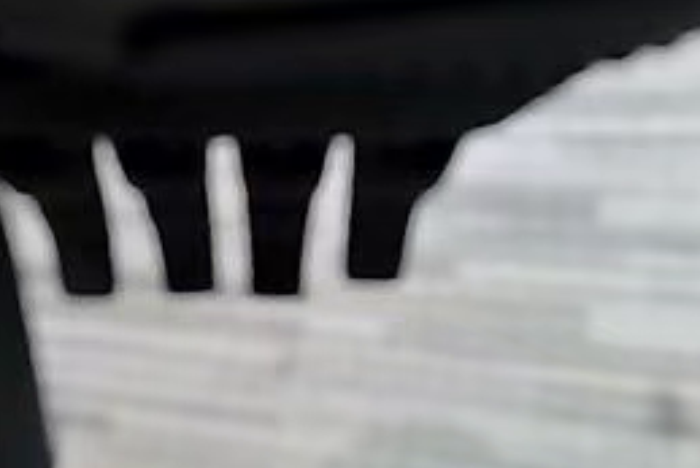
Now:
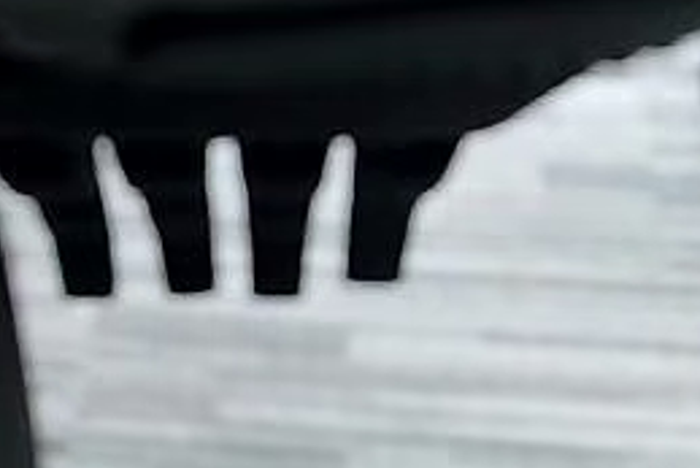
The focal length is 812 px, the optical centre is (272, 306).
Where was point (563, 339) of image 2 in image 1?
out of view
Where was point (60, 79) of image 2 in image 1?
on the gripper
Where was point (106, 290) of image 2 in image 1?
on the gripper
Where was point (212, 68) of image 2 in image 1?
on the gripper
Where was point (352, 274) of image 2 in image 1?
on the gripper
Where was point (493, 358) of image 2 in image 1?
out of view
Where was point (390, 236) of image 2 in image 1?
on the gripper
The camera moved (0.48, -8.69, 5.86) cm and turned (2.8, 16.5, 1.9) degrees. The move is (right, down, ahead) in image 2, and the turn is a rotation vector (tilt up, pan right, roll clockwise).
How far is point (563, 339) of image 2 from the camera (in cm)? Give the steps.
Match in image 1: out of view, so can't triangulate
Depth by eye: about 67.2 cm
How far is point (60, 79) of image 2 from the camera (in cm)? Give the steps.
Match in image 1: it moves with the camera, so can't triangulate
Depth by eye: about 5.8 cm
